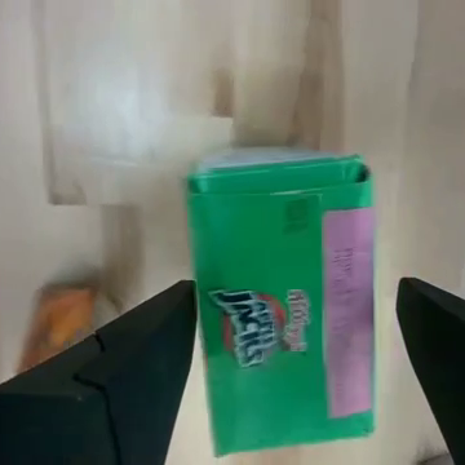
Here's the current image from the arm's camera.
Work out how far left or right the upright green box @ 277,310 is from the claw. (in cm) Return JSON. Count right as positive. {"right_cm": -0.8}
